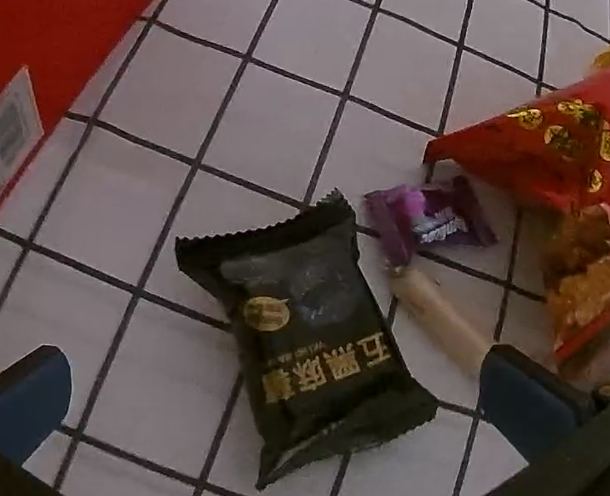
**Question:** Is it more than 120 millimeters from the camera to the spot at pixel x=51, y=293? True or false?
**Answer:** true

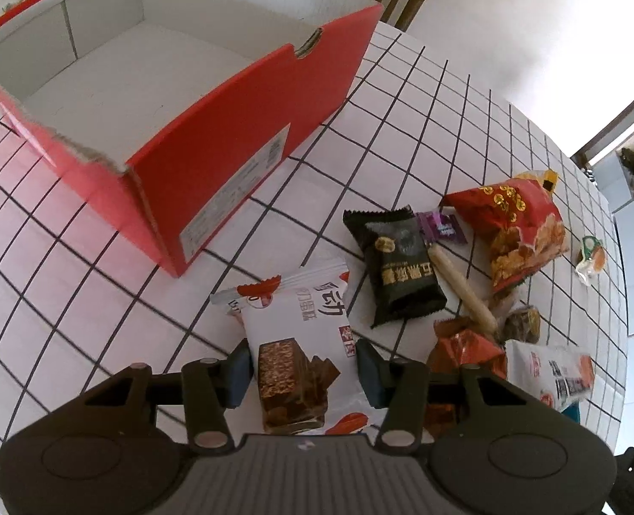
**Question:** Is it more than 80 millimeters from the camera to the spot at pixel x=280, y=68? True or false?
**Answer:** true

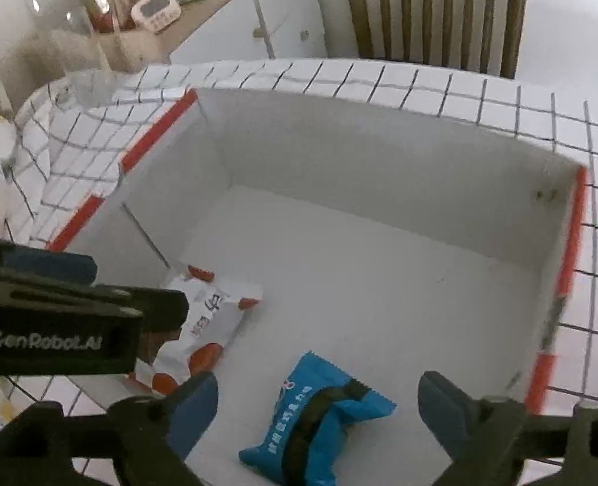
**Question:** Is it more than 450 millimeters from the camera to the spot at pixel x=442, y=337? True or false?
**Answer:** false

